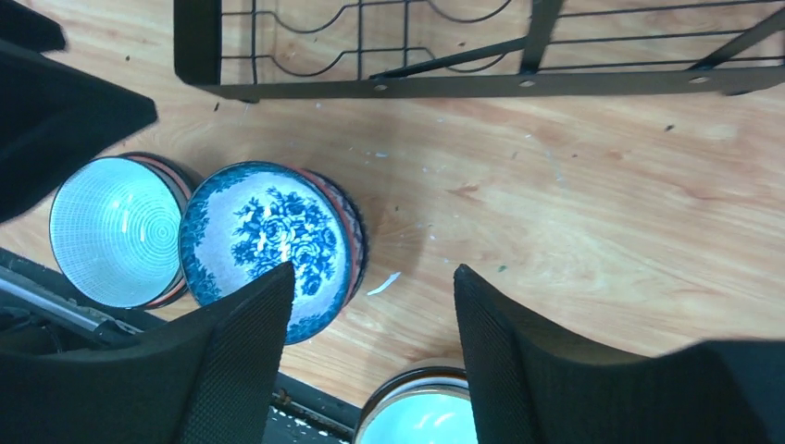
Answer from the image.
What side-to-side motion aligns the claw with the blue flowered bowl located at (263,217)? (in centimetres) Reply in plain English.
I'd say 8.6 cm left.
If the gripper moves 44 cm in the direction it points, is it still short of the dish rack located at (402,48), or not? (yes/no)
no
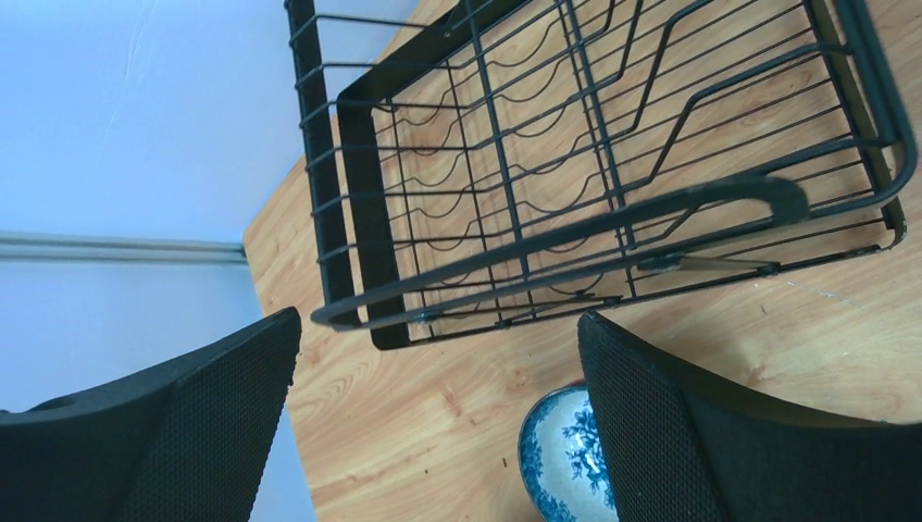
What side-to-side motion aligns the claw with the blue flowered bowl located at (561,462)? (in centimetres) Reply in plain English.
I'd say 8.1 cm right.
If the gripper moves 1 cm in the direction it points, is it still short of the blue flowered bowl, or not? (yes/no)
yes
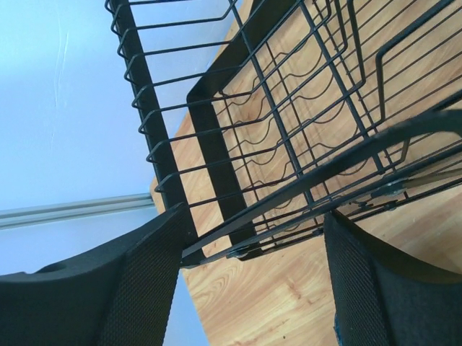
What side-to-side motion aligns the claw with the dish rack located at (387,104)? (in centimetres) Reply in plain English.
I'd say 13.8 cm right.
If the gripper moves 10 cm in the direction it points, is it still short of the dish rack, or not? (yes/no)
yes
